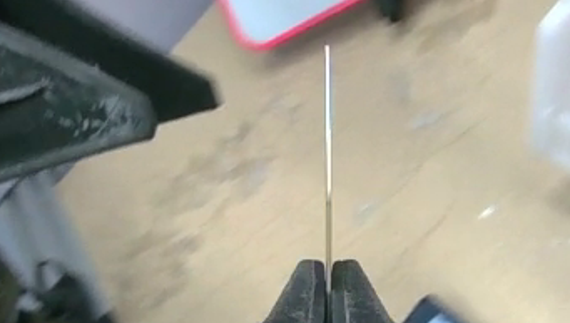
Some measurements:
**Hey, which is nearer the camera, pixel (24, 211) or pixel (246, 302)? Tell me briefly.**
Closer: pixel (246, 302)

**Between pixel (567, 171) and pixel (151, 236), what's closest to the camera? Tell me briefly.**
That's pixel (567, 171).

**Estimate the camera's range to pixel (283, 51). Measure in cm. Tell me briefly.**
I'd estimate 59 centimetres.

